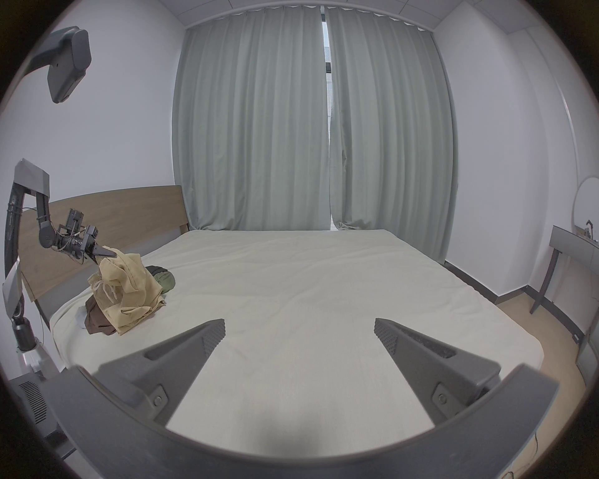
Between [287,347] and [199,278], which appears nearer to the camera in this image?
[287,347]

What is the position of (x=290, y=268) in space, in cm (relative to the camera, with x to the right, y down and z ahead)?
(-4.5, 13.6, 77.9)

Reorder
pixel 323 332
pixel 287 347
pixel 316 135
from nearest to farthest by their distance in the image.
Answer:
pixel 287 347, pixel 323 332, pixel 316 135

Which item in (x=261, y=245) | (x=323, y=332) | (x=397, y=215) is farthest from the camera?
(x=397, y=215)

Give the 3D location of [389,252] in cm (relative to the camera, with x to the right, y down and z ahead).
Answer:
(56.4, 7.6, 93.2)

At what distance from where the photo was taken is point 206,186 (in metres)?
1.390

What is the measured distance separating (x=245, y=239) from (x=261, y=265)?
0.482 metres

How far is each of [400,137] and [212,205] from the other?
185.6cm

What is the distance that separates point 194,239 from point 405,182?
1943mm

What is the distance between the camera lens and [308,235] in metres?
1.298

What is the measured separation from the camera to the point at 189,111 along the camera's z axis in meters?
1.109

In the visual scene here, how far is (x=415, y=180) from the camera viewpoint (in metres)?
1.241

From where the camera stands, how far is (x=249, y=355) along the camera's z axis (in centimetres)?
33.7

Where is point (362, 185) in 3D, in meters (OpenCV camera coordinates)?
(0.553, -0.475, 1.316)

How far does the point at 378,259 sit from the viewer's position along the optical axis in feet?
2.750

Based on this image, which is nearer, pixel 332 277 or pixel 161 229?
pixel 332 277

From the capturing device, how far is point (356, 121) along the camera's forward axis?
1.120m

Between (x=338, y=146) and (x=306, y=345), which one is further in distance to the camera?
(x=338, y=146)

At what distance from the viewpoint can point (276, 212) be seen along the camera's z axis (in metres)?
1.462

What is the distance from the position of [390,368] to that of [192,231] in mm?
1779

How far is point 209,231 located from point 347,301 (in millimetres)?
1412

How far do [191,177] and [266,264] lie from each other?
50.41 inches

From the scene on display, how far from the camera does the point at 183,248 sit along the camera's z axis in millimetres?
1019
